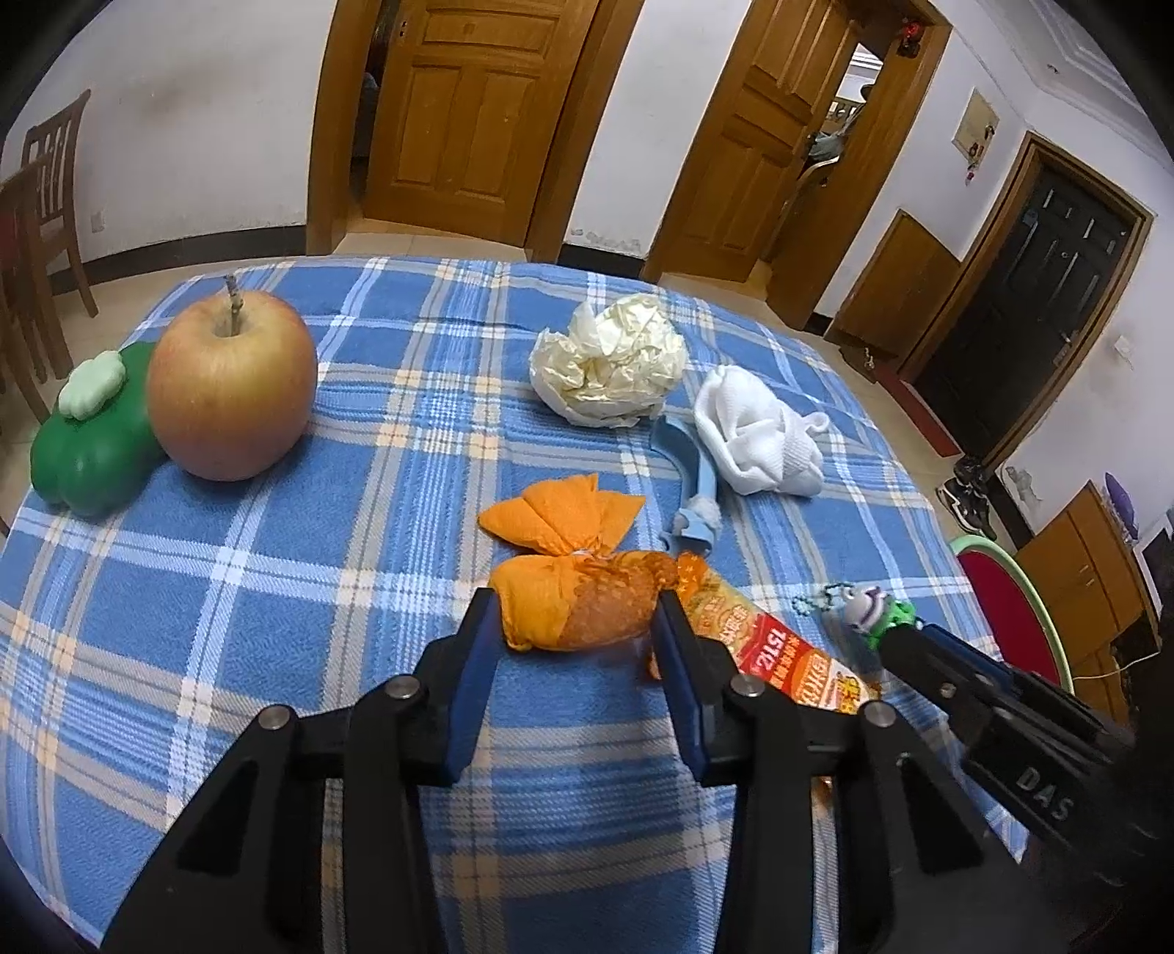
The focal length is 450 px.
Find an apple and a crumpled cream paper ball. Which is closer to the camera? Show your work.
Apple: at (232, 386), depth: about 10.3 cm
Crumpled cream paper ball: at (606, 360), depth: about 17.7 cm
Comparison: 10.3 < 17.7
Closer: apple
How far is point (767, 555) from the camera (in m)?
0.182
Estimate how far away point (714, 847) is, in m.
0.098
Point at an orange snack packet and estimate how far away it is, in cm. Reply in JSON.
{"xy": [771, 646], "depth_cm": 12.8}
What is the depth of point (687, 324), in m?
0.303
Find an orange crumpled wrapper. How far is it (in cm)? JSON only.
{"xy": [569, 580], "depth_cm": 12.6}
